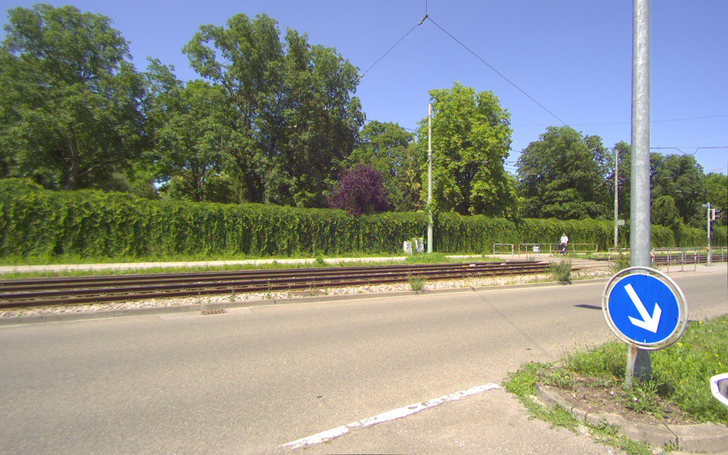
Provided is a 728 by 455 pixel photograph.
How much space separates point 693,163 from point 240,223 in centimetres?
6666

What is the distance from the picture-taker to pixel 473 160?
3544 cm

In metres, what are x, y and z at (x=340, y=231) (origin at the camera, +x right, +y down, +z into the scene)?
(-1.66, 0.06, 23.44)

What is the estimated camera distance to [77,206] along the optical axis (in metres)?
16.5

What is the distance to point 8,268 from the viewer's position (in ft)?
42.7

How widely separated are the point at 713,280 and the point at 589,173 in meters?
32.0

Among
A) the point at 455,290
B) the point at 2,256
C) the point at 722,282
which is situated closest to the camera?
the point at 455,290

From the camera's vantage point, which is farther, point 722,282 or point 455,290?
point 722,282

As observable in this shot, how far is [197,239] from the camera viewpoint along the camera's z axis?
19.1m

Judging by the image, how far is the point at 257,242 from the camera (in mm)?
20714

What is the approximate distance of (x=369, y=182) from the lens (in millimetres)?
26440

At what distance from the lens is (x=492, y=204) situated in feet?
110

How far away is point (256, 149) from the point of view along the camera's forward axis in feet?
85.0

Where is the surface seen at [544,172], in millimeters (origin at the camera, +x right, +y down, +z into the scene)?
(22442, -7036, 47085)

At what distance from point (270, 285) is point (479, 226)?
897 inches

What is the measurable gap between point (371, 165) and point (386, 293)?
18.8m

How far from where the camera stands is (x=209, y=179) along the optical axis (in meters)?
40.4

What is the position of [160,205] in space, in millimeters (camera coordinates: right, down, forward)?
(-10065, -1154, 18254)

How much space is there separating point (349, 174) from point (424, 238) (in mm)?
7382

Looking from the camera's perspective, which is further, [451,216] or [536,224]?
[536,224]

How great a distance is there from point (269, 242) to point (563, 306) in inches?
644

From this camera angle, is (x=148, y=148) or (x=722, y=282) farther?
(x=148, y=148)

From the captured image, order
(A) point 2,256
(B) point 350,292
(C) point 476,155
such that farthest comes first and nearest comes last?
1. (C) point 476,155
2. (A) point 2,256
3. (B) point 350,292
